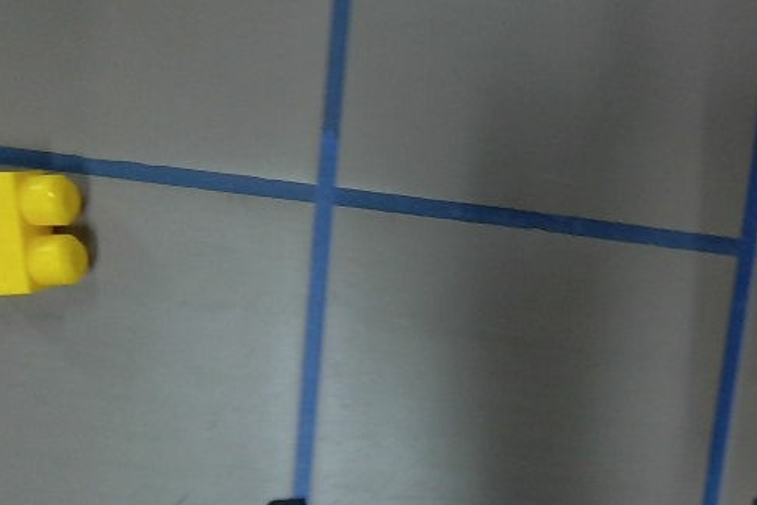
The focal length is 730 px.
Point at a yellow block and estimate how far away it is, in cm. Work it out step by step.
Position in the image: (21, 258)
Endpoints: (30, 172), (30, 291)
Size in pixels = 291 − 172 = 119 px
True size ≈ 6.1 cm
Depth = focal length × true size ÷ size in pixels = 730 × 6.1 ÷ 119 = 37.4 cm
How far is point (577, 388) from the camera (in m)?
0.408
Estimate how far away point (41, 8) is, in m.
0.384
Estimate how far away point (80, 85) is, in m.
0.389
